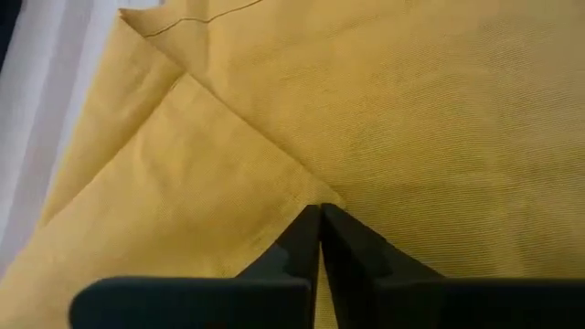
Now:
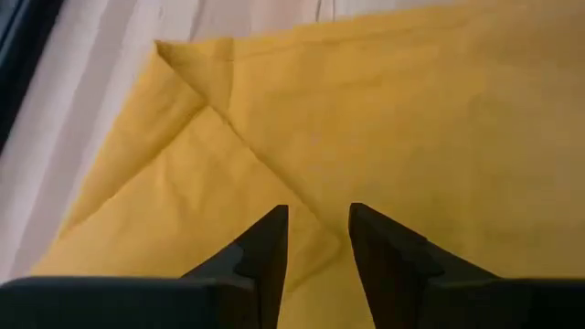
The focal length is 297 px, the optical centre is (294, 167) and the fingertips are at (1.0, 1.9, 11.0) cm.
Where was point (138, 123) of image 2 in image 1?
[110, 101]
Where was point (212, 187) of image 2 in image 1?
[196, 160]
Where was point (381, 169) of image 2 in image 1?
[382, 117]
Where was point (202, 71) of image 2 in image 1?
[174, 36]
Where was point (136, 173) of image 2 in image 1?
[113, 156]
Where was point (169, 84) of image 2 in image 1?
[140, 54]
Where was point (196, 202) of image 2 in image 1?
[180, 178]
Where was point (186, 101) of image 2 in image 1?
[159, 72]
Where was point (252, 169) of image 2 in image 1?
[239, 135]
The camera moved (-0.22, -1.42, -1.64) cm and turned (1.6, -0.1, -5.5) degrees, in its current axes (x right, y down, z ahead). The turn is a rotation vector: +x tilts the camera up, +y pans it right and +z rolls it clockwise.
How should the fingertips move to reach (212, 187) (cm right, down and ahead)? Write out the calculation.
In image 1: (196, 160)
Lens distortion: small
Corrected for the turn = (196, 160) rotated by (-1.6, 0.1, 5.5) degrees = (197, 159)
Parallax in y = 159 − 187 = -28 px
Pixels from centre = 159 − 167 = -8 px
Depth = (focal length × move down − pixels from centre × move ahead) / parallax = (297 × (-1.42) − (-8) × (-1.64)) / (-28) = (-421.74 − 13.12) / (-28) = -434.86 / (-28) = 15.5 cm
Right of the camera = (x − centre x) × depth / focal length = (212 − 294) × 15.5 / 297 = -4.3 cm
Down from the camera = (y − centre y) × depth / focal length = (187 − 167) × 15.5 / 297 = 1.0 cm
From the fingertips = (right, down, depth) − fingertips = (-4.3, 1.0, 15.5) − (1.0, 1.9, 11.0) = (-5.3, -0.9, 4.5) cm
Between the fingers? no
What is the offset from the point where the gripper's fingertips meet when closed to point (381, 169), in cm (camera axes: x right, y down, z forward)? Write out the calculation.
In image 1: (382, 117)
Lens distortion: small
Corrected for the turn = (382, 117) rotated by (-1.6, 0.1, 5.5) degrees = (386, 134)
Parallax in y = 134 − 169 = -35 px
Pixels from centre = 134 − 167 = -33 px
Depth = (focal length × move down − pixels from centre × move ahead) / parallax = (297 × (-1.42) − (-33) × (-1.64)) / (-35) = (-421.74 − 54.12) / (-35) = -475.86 / (-35) = 13.6 cm
Right of the camera = (x − centre x) × depth / focal length = (381 − 294) × 13.6 / 297 = 4.0 cm
Down from the camera = (y − centre y) × depth / focal length = (169 − 167) × 13.6 / 297 = 0.1 cm
From the fingertips = (right, down, depth) − fingertips = (4.0, 0.1, 13.6) − (1.0, 1.9, 11.0) = (3.0, -1.8, 2.6) cm
Between the fingers? no
